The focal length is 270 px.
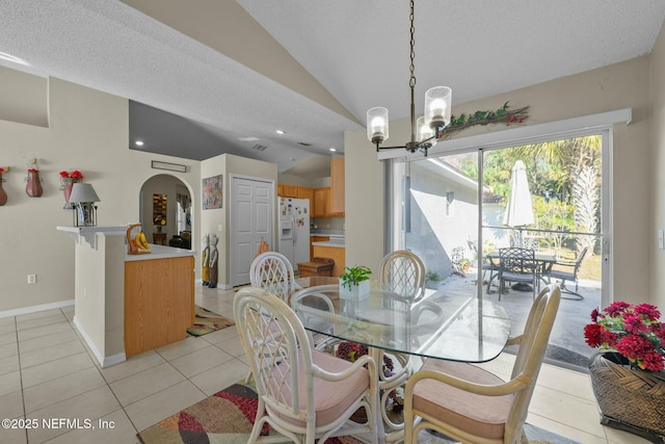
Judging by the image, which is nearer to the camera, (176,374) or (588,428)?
(588,428)

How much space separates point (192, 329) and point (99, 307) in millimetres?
962

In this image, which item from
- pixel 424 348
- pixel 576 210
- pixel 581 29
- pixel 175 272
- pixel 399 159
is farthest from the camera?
pixel 399 159

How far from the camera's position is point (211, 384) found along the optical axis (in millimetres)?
2146

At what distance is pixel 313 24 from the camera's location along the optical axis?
250 cm

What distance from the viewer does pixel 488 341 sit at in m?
1.41

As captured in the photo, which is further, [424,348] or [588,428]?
[588,428]

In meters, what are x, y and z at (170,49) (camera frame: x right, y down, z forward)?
(-1.30, -1.39, 2.19)

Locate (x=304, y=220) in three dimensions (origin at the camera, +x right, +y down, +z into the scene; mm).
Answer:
(-659, -25, 6535)

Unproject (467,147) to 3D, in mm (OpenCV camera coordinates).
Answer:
(1406, -782, 2854)

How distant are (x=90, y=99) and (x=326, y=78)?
13.1ft

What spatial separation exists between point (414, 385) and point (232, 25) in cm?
284

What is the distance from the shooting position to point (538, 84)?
2471 millimetres

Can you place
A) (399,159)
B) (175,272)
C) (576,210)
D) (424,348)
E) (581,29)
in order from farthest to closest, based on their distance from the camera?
(399,159) > (175,272) > (576,210) > (581,29) > (424,348)

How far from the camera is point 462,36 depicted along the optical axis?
7.45 feet

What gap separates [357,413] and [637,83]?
318cm

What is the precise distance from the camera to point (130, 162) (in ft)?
15.4

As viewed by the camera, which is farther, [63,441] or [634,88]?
[634,88]

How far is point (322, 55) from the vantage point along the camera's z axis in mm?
2779

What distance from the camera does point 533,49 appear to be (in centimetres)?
221

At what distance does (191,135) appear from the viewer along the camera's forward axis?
20.4 ft

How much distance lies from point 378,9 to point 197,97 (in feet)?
6.88

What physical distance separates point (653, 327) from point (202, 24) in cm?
357
